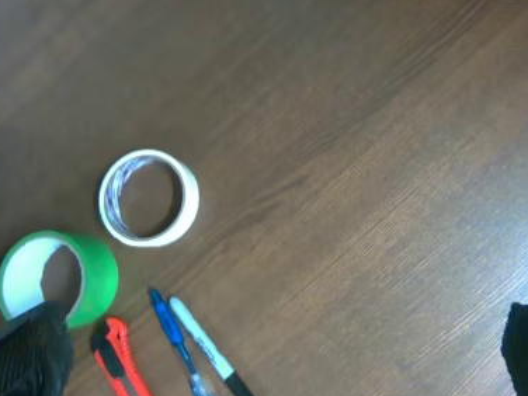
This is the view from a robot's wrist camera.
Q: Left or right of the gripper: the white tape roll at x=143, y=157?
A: Left
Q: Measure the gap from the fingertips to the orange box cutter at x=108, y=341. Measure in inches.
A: Approximately 15.2 inches
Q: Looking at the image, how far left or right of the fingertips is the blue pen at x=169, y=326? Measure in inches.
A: Left by 4.4 inches
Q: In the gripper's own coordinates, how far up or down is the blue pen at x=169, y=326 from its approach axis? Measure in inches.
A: Down by 9.4 inches
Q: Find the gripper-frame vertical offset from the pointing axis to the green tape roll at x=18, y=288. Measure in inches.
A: Down by 8.3 inches
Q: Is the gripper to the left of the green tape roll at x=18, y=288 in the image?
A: No
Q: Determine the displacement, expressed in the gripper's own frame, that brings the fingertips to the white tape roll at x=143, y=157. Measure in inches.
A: Left by 5.7 inches, down by 4.4 inches, forward by 13.0 inches
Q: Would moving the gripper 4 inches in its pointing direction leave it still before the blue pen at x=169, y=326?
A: Yes
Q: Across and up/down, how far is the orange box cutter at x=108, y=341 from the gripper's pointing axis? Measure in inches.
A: Left by 6.7 inches, down by 10.1 inches
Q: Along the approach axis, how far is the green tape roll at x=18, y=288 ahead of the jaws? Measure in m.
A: Approximately 0.255 metres
